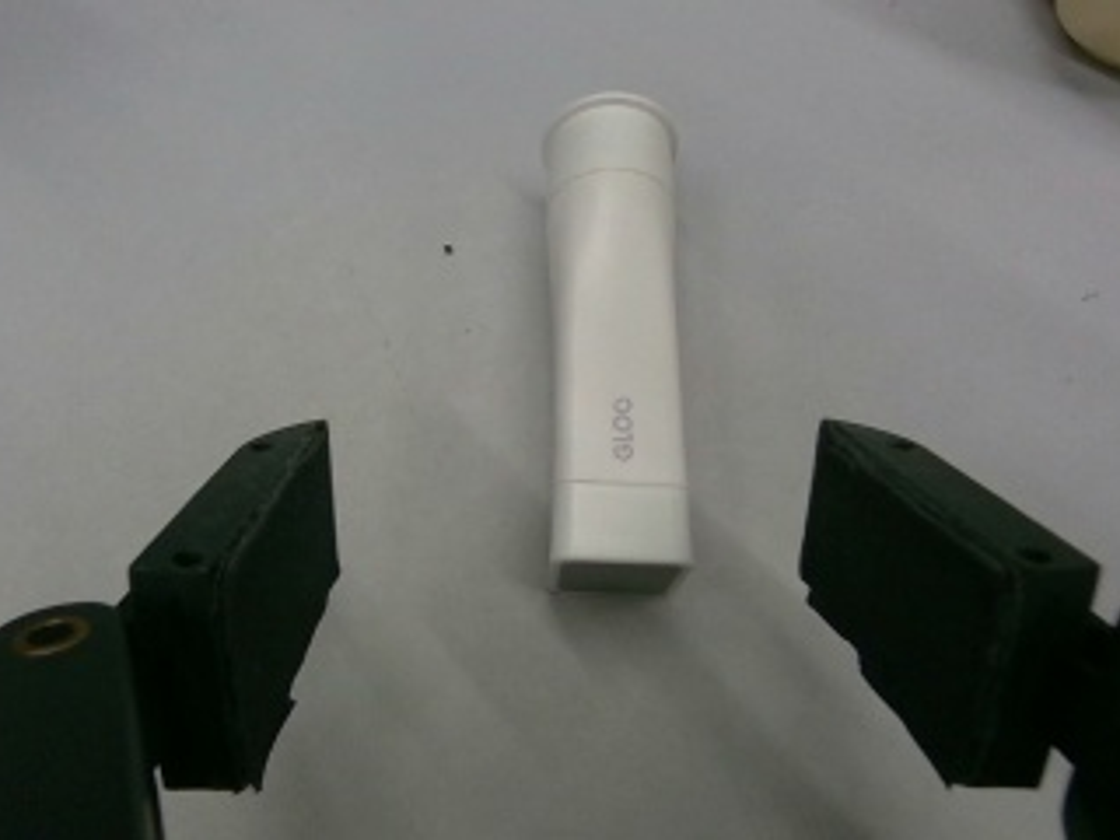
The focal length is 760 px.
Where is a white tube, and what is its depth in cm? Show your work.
Pixel: (617, 358)
Endpoints: (554, 344), (676, 342)
Size in pixels = sqrt((676 - 554)**2 + (344 - 342)**2) = 122 px
Actual size ~ 1.9 cm
Depth = focal length * actual size / size in pixels = 760 * 1.9 / 122 = 11.8 cm
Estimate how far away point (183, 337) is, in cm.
14.8
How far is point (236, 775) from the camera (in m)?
0.066
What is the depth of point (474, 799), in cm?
10.8
